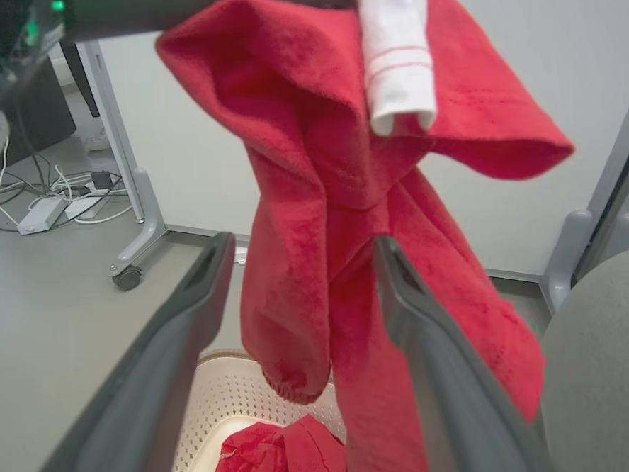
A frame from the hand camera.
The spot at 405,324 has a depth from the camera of 8.1 cm.
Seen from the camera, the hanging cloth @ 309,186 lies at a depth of 10.0 cm.
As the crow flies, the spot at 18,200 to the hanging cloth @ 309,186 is 159.1 cm.
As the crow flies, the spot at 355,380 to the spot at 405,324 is 6.7 cm.
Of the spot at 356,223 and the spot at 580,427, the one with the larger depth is the spot at 580,427.
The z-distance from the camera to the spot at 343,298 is 13.1 cm.
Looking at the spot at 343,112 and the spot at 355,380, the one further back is the spot at 355,380.
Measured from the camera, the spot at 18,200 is 123.6 cm away.
